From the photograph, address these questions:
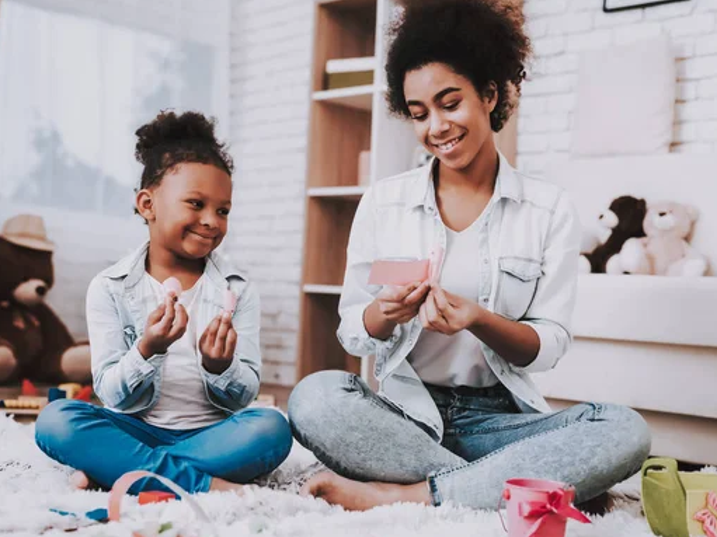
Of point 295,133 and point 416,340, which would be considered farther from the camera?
point 295,133

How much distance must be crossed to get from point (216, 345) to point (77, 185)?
2.46 meters

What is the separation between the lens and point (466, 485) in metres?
1.33

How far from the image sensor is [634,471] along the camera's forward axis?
4.45ft

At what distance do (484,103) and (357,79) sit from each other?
1.80 metres

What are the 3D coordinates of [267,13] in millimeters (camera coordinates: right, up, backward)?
(-459, 1284, -4138)

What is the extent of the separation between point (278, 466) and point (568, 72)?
2057 millimetres

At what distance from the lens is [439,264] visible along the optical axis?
1.43 metres

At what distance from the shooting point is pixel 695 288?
2.11m

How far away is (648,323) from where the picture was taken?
2.14 m

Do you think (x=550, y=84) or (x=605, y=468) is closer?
(x=605, y=468)

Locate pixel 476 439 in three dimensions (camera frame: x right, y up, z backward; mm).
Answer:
(213, -310, -1496)

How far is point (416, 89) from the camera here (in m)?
1.56

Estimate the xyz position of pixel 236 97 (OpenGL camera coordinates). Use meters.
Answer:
(-0.63, 0.88, -4.23)

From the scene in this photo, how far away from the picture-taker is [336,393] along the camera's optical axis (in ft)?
4.73

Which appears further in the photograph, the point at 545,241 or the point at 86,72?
the point at 86,72

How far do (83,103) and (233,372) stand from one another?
98.9 inches

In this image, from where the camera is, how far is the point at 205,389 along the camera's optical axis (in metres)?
1.55

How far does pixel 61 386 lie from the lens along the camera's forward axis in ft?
9.85

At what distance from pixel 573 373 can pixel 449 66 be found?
3.55 feet

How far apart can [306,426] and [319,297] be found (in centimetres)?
197

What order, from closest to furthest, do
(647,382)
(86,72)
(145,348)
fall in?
(145,348), (647,382), (86,72)

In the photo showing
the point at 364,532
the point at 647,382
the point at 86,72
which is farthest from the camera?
the point at 86,72
